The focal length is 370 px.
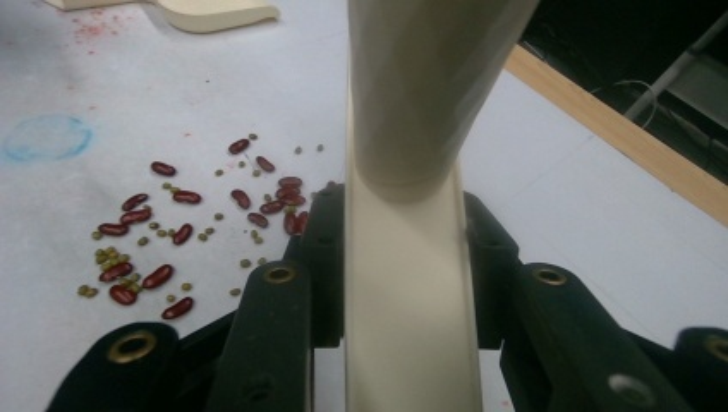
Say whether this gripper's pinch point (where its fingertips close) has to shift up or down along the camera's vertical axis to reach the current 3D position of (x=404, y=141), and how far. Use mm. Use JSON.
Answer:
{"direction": "up", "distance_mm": 20}

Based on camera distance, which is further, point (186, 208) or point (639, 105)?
point (639, 105)

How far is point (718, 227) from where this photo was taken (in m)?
0.308

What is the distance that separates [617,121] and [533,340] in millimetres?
438

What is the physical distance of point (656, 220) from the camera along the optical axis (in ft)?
0.985

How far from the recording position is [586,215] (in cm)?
29.0

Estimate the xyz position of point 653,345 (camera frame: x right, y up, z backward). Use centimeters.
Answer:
(4.9, -2.4, -6.3)

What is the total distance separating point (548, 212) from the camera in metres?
0.286

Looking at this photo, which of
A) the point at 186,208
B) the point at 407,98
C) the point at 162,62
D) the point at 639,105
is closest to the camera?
the point at 407,98

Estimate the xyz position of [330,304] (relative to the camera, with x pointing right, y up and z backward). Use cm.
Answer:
(-0.7, -2.1, -7.9)

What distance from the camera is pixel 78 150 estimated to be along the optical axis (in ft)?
0.807

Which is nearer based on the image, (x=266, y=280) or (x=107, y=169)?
(x=266, y=280)

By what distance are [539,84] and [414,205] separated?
39.9 cm

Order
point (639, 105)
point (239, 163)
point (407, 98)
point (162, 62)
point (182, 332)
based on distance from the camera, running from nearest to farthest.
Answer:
1. point (407, 98)
2. point (182, 332)
3. point (239, 163)
4. point (162, 62)
5. point (639, 105)

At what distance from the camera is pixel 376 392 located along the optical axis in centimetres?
7.0

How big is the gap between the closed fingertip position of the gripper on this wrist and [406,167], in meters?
0.031

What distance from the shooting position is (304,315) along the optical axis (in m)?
0.061

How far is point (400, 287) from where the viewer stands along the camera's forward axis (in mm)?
79

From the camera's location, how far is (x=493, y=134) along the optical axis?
1.077ft

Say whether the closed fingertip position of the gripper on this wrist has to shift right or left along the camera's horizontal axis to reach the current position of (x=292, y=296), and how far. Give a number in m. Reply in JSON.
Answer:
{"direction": "left", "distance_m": 0.021}

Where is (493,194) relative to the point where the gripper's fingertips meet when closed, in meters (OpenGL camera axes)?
(0.091, 0.015, -0.174)

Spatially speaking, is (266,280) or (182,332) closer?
(266,280)

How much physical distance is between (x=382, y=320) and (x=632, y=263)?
274 millimetres

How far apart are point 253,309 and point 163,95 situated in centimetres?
28.4

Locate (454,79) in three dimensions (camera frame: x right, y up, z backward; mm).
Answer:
(16, 22, -64)

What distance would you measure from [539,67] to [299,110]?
1.011 ft

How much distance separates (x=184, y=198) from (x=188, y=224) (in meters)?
0.020
